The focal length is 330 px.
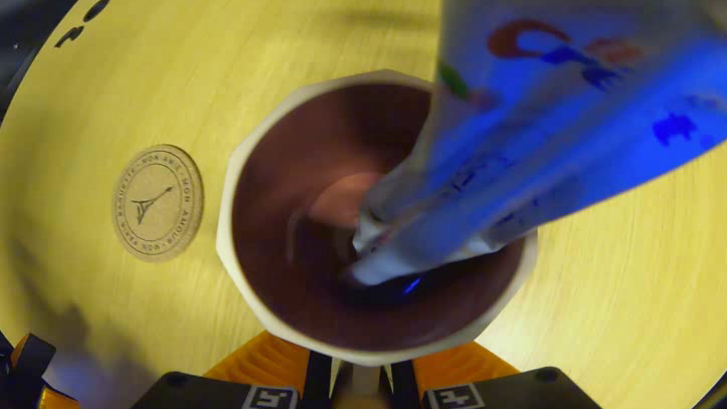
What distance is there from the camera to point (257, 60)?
0.674 feet

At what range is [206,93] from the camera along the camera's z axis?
0.681 feet

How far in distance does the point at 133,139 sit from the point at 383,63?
210 mm

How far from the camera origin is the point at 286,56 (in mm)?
203

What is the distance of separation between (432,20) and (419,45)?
0.030 metres

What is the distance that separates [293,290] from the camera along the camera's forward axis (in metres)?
0.090

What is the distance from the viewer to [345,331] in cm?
8.6

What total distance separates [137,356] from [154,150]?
0.192 meters

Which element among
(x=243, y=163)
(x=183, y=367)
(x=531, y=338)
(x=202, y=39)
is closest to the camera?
(x=243, y=163)

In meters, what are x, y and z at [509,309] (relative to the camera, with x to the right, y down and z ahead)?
(0.081, 0.069, 0.161)

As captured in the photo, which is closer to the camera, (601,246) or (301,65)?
(601,246)

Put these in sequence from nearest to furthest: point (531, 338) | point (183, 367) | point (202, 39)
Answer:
point (531, 338) < point (183, 367) < point (202, 39)

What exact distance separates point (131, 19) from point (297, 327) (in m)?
0.403

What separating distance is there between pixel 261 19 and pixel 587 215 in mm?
287

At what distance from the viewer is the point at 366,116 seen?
8.2cm

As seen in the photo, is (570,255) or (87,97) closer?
(570,255)

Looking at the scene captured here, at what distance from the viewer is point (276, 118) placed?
71 mm

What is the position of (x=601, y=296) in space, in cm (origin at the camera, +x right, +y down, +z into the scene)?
(14.5, 7.1, 15.1)

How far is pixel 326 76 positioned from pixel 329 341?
0.183 m

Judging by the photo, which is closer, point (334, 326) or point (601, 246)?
point (334, 326)

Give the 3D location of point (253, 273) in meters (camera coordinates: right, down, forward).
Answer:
(-0.025, 0.019, 0.072)

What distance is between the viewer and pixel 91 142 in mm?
219

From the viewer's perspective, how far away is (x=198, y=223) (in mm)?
193
